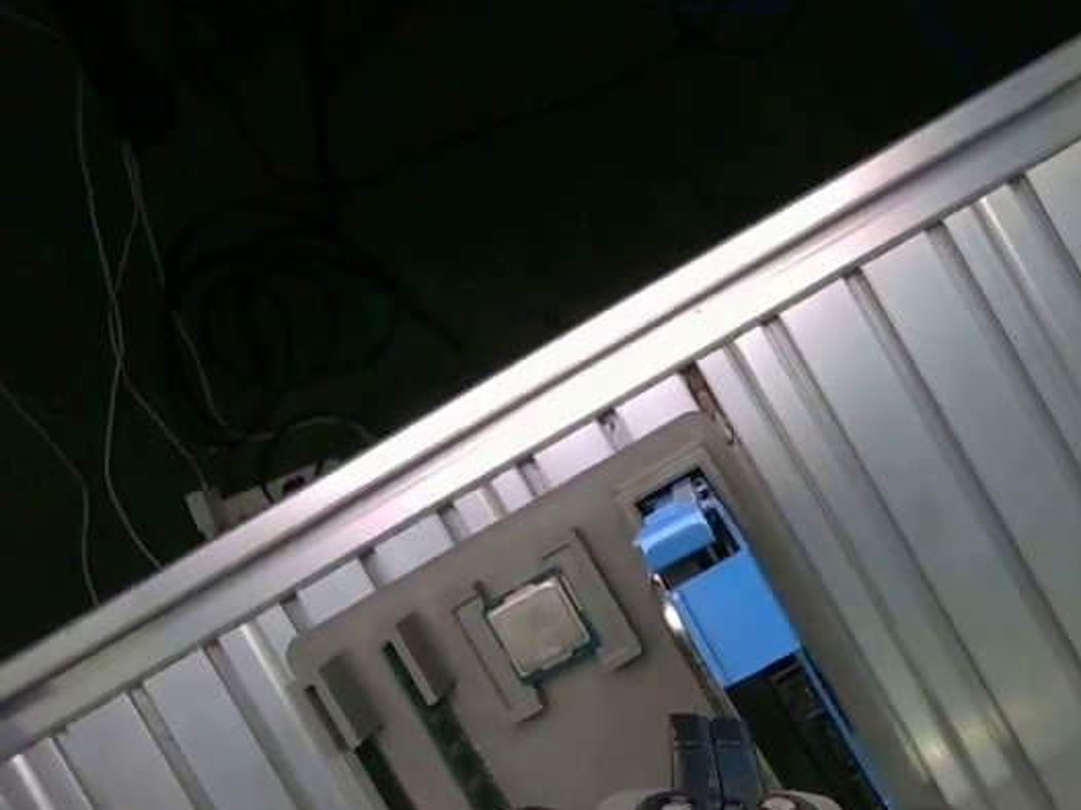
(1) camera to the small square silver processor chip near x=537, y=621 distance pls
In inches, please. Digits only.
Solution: 12.9
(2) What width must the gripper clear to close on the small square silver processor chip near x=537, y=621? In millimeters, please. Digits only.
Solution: 34
